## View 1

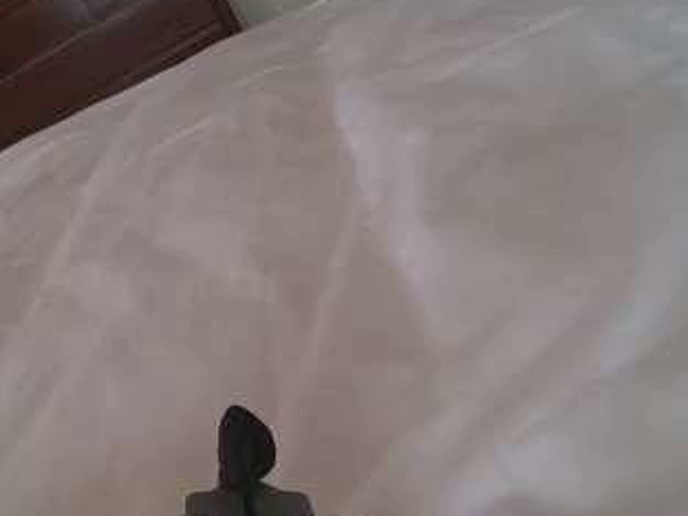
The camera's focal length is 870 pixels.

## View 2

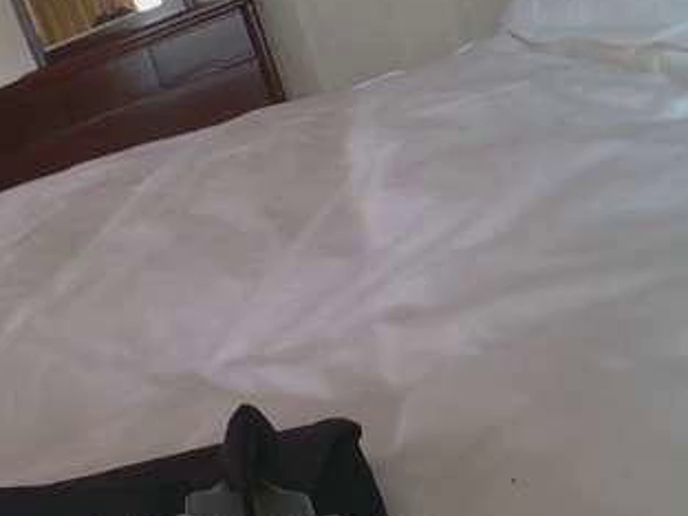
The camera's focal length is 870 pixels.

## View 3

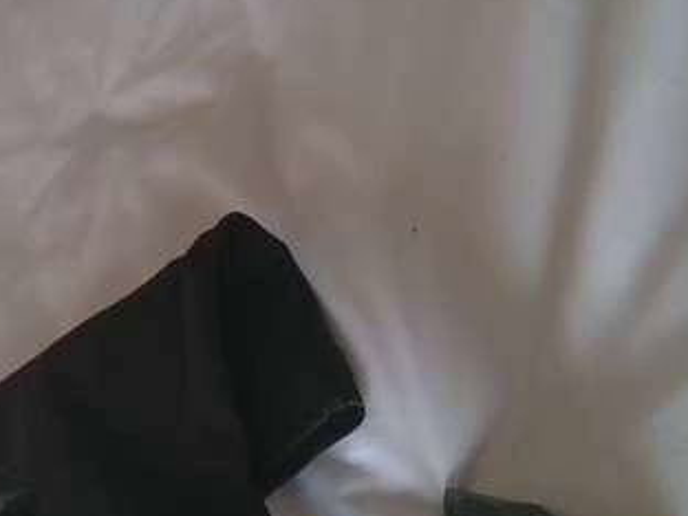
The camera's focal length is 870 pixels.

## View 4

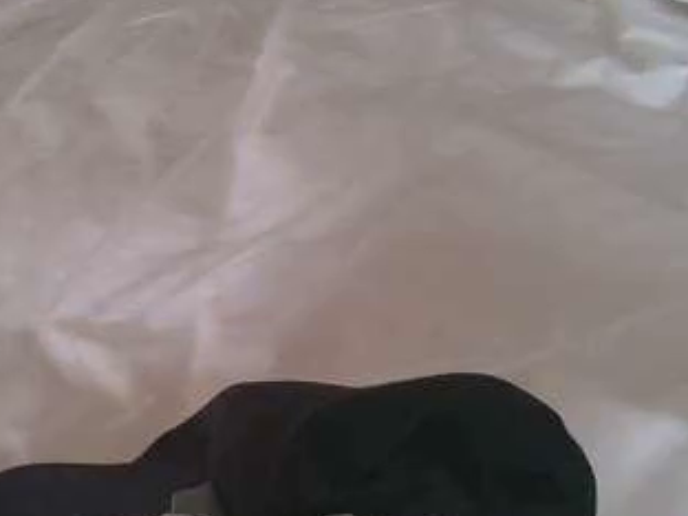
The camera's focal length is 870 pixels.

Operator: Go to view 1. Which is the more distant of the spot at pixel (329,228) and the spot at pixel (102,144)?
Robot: The spot at pixel (102,144).
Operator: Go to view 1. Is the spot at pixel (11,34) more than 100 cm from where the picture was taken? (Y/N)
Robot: Y.
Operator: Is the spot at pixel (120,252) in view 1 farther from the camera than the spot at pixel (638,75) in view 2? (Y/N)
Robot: N.
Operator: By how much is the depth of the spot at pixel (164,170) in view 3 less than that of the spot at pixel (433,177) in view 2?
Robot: 25.7 cm.
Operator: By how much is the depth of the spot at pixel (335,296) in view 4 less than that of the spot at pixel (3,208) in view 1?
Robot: 53.0 cm.
